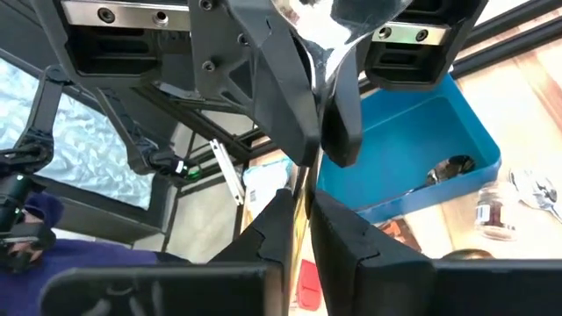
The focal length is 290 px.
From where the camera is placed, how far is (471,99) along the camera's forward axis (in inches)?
16.44

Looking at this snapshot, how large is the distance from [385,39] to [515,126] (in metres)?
0.341

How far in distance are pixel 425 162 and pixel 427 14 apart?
319 millimetres

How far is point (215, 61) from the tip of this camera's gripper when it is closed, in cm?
6.9

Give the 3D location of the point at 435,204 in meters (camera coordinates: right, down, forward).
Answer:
(0.207, 0.064, 0.378)

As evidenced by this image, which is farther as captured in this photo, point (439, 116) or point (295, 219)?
point (439, 116)

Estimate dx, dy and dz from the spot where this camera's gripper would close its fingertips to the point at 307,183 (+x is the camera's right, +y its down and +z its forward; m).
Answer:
(-0.001, -0.009, -0.012)

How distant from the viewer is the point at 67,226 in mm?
2137

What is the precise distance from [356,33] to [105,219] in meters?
2.488

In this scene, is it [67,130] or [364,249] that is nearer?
[364,249]

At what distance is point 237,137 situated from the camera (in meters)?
0.642

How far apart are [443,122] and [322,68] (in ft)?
1.369

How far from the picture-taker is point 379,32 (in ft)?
0.445

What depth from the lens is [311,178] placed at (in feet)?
0.318

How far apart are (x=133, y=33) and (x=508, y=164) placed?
0.419 metres

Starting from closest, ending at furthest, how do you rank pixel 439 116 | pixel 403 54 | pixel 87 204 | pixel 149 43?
1. pixel 149 43
2. pixel 403 54
3. pixel 439 116
4. pixel 87 204

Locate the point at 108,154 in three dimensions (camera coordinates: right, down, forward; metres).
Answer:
(-1.387, -0.023, 2.308)

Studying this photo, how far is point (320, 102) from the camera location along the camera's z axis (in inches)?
3.06

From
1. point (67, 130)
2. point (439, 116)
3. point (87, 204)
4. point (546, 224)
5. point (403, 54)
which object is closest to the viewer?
point (403, 54)

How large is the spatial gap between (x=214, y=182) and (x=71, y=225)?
110.1 centimetres

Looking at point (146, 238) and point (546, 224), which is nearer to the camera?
point (546, 224)

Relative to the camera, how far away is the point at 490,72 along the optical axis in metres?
0.420

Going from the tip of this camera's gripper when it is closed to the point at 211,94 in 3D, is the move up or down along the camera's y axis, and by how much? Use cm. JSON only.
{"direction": "up", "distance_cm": 4.7}

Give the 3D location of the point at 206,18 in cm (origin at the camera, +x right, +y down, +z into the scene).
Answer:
(-2.7, -5.1, 10.6)

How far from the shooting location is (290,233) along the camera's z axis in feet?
0.237

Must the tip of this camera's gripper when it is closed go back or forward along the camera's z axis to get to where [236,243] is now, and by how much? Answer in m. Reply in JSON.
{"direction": "back", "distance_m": 0.043}

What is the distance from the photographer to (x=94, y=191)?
2054 millimetres
